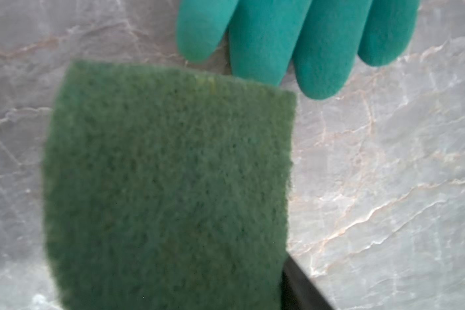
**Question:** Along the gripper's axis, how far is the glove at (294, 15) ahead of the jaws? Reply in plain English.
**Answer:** 2.6 centimeters more.

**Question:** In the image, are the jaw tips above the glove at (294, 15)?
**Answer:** No.

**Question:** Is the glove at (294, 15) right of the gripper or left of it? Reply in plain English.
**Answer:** That's right.

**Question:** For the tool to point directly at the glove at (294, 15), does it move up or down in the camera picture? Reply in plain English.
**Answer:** Up, as the camera sees it.

